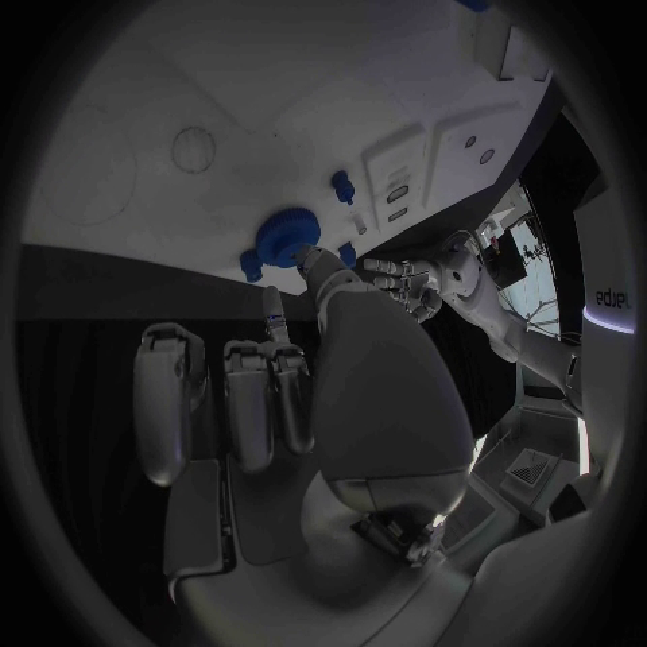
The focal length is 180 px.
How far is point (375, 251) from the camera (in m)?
0.295
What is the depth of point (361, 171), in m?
0.126
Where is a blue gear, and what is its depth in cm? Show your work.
Location: (286, 232)
Edges: (261, 260), (311, 213)
Apparent size = √((311 - 261)² + (260 - 213)²) = 69 px
Physical size ≈ 5.7 cm
Distance from the camera = focal length · physical size / apparent size = 180 · 5.7 / 69 = 14.9 cm
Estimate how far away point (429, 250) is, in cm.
40.7
